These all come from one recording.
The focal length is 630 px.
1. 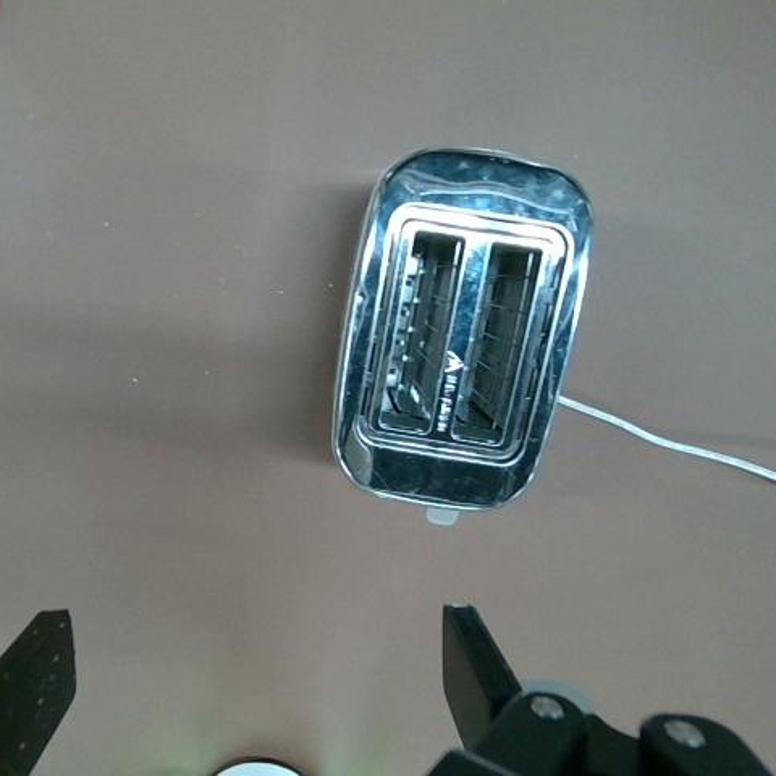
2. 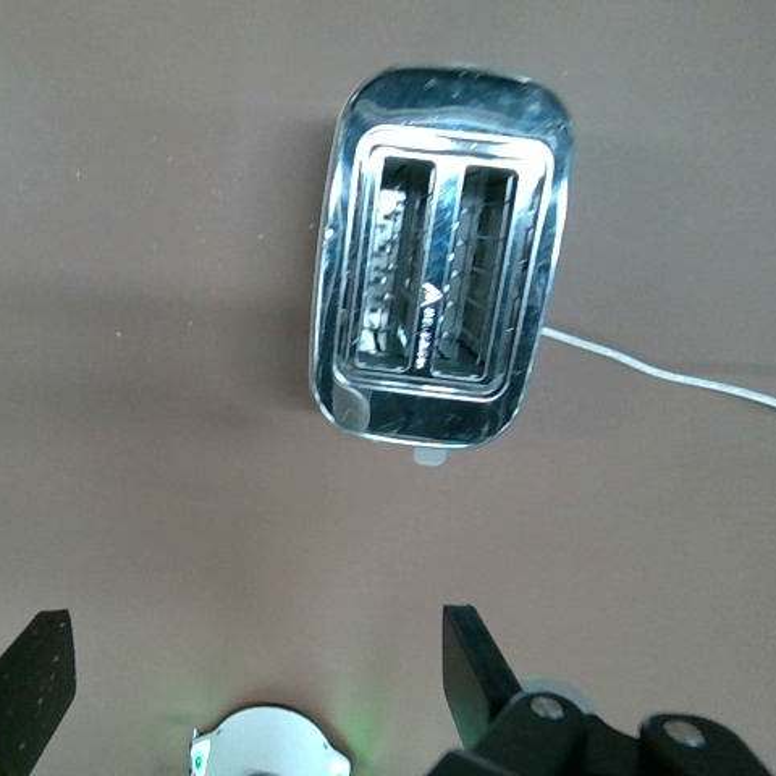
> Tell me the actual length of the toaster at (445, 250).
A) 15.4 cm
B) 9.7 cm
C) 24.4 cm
C
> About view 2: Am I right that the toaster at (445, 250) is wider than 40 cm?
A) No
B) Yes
A
